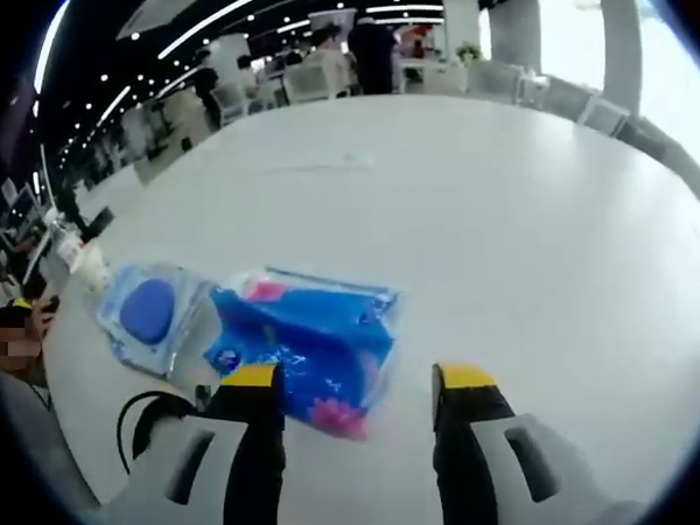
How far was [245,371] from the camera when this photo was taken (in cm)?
9.2

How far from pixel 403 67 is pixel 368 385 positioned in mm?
3046

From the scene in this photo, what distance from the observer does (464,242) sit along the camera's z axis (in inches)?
8.39

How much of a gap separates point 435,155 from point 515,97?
1.98 meters

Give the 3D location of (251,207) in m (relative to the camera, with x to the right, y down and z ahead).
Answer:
(-0.136, -0.076, 0.317)

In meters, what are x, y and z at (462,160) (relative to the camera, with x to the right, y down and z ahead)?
(0.167, -0.152, 0.320)

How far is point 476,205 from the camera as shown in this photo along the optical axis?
245 millimetres

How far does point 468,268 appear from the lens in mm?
192

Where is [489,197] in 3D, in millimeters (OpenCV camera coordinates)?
(164, -76, 252)

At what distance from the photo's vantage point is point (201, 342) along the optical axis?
0.18 metres

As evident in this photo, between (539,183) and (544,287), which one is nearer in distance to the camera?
(544,287)

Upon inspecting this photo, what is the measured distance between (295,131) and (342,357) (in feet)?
1.87

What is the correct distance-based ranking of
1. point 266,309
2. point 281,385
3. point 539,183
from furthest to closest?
point 539,183 > point 266,309 > point 281,385

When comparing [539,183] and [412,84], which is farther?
[412,84]

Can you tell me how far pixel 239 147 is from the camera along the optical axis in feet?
1.80

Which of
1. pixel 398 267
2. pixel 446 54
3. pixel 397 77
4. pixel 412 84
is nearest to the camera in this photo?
pixel 398 267

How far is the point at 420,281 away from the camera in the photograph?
0.631ft

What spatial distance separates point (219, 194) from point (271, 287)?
0.940ft

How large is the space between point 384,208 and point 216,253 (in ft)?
0.66

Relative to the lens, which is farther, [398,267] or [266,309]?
[398,267]

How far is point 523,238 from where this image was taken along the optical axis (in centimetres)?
20.3

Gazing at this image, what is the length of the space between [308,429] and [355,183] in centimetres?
27.7

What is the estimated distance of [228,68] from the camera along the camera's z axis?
2041 millimetres
